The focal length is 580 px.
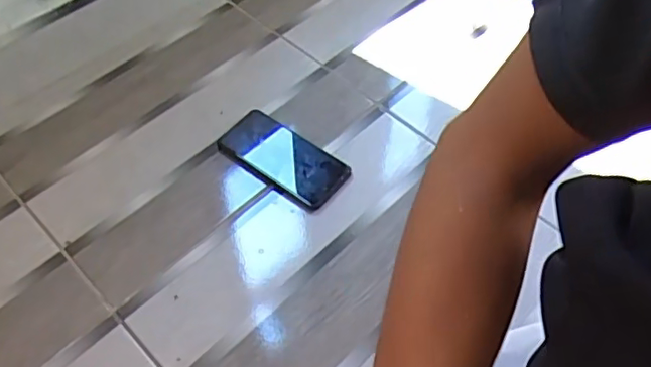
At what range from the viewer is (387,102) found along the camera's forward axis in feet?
2.57

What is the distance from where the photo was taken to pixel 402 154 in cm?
72.9

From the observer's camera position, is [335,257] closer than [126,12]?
Yes

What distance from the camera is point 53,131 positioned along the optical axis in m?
0.75

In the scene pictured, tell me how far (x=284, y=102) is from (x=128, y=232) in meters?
0.26

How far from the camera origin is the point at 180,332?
23.29 inches

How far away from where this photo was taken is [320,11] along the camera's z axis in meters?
0.88

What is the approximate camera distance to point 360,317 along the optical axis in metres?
0.60

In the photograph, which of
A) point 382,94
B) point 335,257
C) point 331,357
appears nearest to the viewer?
point 331,357

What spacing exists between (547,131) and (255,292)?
1.335 feet

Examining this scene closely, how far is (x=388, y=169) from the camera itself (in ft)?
2.35

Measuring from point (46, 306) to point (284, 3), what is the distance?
0.58 metres

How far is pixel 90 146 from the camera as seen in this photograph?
0.74 m

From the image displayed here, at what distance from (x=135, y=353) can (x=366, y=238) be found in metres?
0.27

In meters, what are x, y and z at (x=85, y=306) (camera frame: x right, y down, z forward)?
(-0.252, 0.129, 0.612)

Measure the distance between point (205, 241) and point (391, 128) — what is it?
10.98 inches

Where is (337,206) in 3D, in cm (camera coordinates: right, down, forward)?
(1.3, 2.6, 67.5)

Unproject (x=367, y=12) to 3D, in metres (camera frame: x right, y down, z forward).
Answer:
(0.065, -0.266, 0.906)

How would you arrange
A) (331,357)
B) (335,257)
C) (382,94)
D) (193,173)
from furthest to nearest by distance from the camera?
(382,94) → (193,173) → (335,257) → (331,357)

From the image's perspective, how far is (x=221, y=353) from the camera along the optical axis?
1.898ft

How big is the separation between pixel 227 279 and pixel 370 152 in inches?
9.43

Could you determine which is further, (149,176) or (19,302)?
(149,176)

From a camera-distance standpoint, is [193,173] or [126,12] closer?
[193,173]
